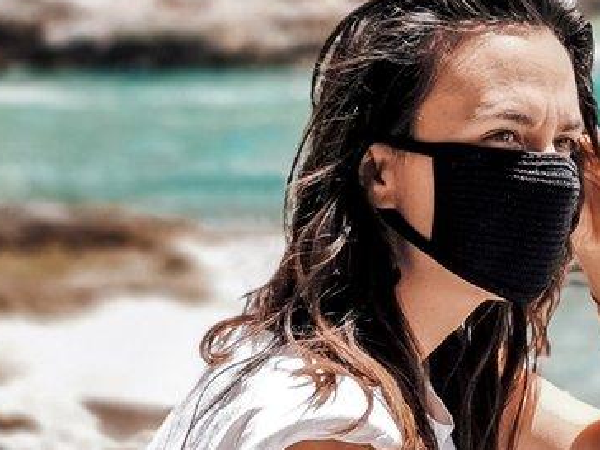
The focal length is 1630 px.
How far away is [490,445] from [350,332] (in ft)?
1.38

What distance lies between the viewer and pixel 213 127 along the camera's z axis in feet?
40.2

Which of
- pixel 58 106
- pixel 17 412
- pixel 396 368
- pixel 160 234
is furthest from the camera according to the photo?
pixel 58 106

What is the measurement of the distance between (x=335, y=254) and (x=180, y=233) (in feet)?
22.2

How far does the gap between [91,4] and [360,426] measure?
1516cm

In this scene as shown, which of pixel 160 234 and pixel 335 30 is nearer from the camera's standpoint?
pixel 335 30

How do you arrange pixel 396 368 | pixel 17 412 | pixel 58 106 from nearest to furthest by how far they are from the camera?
pixel 396 368 → pixel 17 412 → pixel 58 106

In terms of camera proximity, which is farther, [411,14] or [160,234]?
[160,234]

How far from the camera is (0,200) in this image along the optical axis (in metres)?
10.0

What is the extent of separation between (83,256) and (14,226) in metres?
0.51

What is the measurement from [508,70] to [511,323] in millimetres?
381

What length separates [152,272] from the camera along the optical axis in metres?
7.33

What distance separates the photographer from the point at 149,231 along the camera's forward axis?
811 cm

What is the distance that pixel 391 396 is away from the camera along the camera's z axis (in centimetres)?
137

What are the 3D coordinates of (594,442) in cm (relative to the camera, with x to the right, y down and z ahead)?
(33, 25, 182)

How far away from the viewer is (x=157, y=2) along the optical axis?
16233 mm

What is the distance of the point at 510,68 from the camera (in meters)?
1.50

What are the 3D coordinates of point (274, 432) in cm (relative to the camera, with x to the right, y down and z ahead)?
(-2, 16, 128)

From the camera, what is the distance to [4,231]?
7915 millimetres

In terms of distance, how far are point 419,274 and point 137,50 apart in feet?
48.1

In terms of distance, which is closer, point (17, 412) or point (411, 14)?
point (411, 14)

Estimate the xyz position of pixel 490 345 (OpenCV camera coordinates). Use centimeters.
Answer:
(21, 13, 177)

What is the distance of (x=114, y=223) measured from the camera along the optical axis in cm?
816
